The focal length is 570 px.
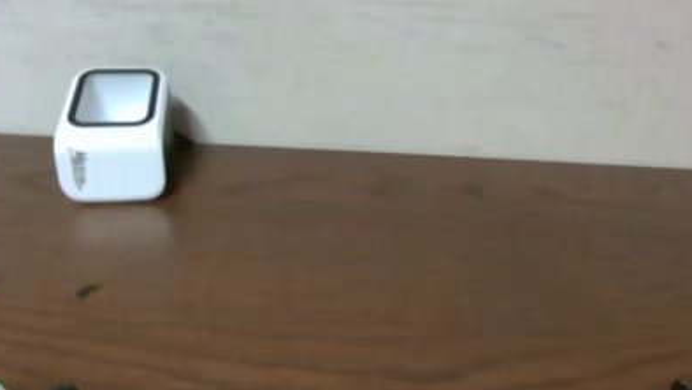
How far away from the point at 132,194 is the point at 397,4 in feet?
0.984

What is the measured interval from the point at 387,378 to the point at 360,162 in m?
0.306

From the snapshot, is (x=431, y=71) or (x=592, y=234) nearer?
(x=592, y=234)

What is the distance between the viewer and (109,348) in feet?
1.137

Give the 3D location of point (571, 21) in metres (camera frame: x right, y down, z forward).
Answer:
(0.216, -0.165, 0.547)

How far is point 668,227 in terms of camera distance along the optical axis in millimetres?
501

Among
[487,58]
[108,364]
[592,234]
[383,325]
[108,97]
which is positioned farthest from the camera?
[487,58]

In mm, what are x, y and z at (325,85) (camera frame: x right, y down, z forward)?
(-20, -112, 592)

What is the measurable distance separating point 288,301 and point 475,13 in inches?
13.17

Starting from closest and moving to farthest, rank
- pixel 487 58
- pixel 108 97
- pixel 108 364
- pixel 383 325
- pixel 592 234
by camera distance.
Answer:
1. pixel 108 364
2. pixel 383 325
3. pixel 592 234
4. pixel 108 97
5. pixel 487 58

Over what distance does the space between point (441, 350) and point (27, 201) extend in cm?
38.5

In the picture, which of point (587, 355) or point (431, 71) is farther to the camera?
point (431, 71)

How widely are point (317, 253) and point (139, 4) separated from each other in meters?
0.312

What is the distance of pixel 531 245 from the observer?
46.6 cm

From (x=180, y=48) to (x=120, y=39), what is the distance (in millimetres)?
59

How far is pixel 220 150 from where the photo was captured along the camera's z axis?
0.615 m

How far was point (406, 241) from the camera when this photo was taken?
1.531ft

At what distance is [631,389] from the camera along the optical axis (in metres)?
0.326

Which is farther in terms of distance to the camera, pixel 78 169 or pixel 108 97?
pixel 108 97

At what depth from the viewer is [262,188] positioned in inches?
21.23

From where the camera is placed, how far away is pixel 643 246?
1.539 ft

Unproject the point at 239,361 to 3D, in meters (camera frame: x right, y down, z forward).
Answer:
(-0.064, 0.100, 0.340)

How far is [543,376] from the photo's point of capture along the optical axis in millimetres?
333
